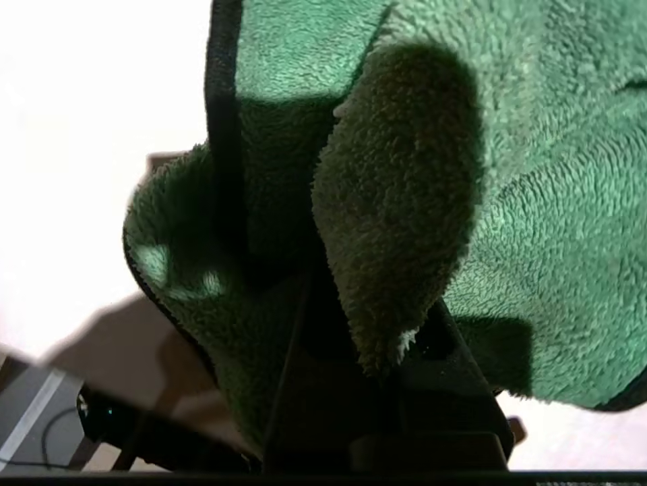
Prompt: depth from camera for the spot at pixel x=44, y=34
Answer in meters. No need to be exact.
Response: 0.12 metres.

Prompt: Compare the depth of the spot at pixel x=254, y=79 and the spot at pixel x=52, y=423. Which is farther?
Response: The spot at pixel x=52, y=423.

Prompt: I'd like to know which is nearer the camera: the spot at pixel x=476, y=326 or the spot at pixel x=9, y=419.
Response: The spot at pixel x=476, y=326.

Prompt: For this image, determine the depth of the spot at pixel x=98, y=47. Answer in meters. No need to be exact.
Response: 0.12 metres.

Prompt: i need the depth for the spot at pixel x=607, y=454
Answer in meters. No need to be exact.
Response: 0.17 metres.

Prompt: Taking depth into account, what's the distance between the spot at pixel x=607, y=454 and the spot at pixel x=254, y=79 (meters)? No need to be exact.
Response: 0.19 metres.

